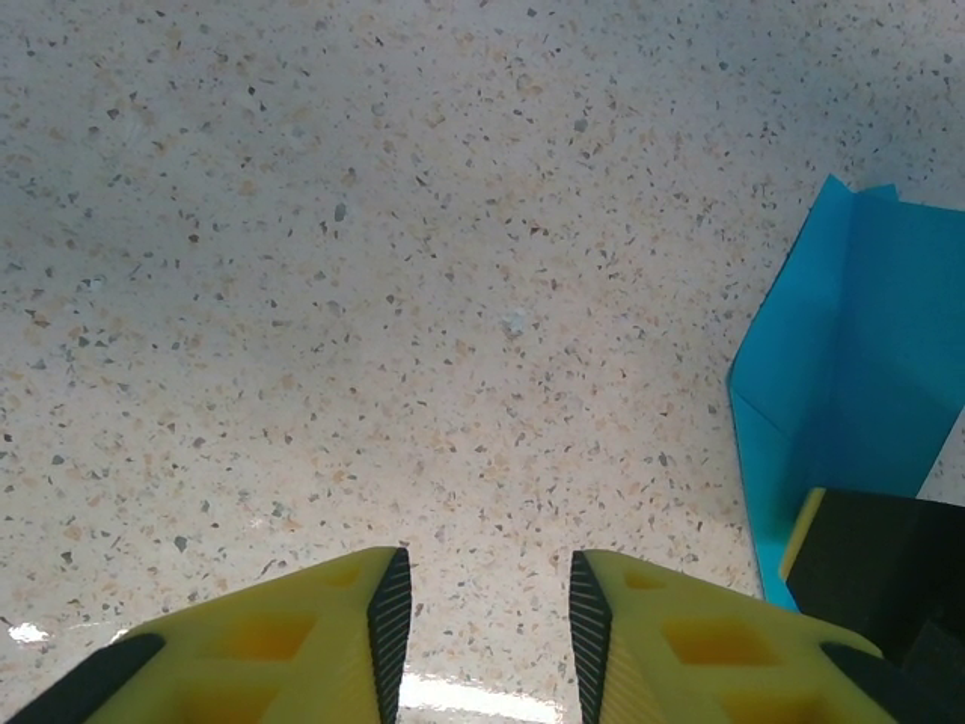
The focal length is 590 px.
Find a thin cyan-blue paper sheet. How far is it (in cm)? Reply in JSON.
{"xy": [849, 370], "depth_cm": 22.4}
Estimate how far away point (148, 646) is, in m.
0.061
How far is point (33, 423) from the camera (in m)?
0.154
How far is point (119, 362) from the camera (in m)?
0.160
